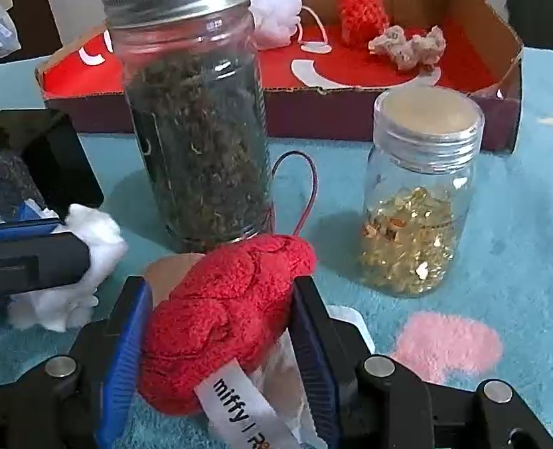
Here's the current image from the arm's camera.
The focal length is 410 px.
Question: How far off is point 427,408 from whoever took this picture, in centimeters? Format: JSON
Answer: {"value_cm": 7.0}

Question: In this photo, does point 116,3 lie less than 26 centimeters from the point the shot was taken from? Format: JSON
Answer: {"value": true}

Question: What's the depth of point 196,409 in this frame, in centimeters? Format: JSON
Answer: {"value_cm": 9.8}

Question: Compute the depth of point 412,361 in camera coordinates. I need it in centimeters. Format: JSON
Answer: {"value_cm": 14.6}

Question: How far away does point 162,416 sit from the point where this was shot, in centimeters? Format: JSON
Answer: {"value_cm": 13.6}

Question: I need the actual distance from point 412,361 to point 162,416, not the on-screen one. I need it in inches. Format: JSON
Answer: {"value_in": 3.8}

